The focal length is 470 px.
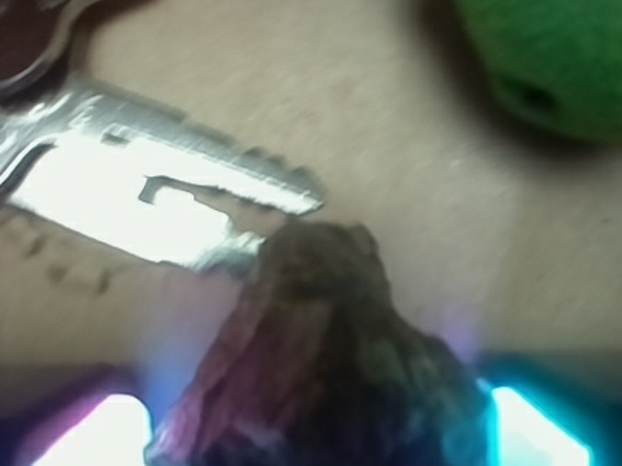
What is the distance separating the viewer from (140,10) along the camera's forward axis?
3.47 inches

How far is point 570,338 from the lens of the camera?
85mm

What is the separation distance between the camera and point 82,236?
0.279 ft

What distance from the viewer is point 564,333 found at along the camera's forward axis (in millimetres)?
85

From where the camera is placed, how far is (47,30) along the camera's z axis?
0.268 feet

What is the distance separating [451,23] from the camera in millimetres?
89

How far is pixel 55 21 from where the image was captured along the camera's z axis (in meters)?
0.08

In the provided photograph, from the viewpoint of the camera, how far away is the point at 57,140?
8.4 centimetres

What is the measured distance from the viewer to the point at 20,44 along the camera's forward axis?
8.1 cm
